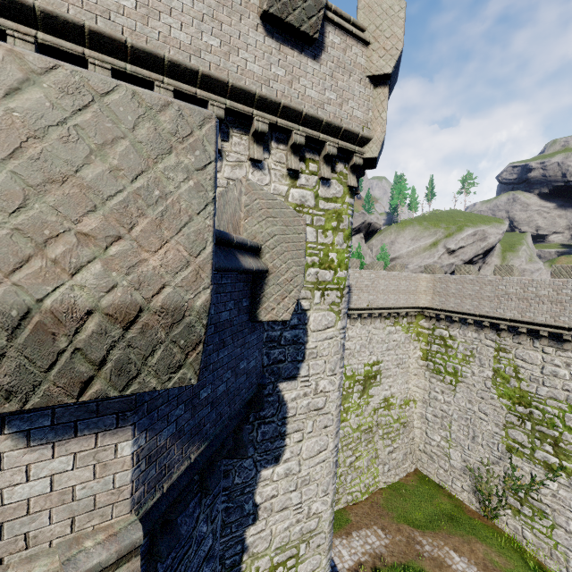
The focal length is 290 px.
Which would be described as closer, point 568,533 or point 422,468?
point 568,533

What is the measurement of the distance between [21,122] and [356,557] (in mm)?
21479

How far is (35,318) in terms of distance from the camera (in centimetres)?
140

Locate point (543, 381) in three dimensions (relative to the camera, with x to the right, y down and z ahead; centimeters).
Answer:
(1495, 552, 1658)

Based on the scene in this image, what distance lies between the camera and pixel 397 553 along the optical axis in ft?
51.9

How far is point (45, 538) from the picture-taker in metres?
2.02

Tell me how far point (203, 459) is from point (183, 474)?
36 cm

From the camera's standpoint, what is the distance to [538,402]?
16766 mm

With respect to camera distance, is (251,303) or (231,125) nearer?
(251,303)

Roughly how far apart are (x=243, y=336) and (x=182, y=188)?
9.91ft

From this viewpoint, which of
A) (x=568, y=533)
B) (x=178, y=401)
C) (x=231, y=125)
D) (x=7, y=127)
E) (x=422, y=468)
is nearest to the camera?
(x=7, y=127)

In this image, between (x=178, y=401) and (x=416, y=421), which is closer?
(x=178, y=401)

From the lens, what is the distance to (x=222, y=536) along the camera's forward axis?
6.90 m

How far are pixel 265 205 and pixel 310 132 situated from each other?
3.54 meters

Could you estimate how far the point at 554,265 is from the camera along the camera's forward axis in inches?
754

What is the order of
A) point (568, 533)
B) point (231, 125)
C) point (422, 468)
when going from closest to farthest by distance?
point (231, 125) → point (568, 533) → point (422, 468)

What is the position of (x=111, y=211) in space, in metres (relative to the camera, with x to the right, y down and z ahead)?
(-0.92, -0.39, 1.50)

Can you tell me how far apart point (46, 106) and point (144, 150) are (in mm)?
429

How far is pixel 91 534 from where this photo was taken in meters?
2.14

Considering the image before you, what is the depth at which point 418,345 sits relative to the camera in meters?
23.2

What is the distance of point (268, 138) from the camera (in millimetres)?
6781

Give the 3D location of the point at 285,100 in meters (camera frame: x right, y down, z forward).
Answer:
(-0.01, -4.23, 6.52)

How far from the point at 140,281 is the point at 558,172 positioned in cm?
10201
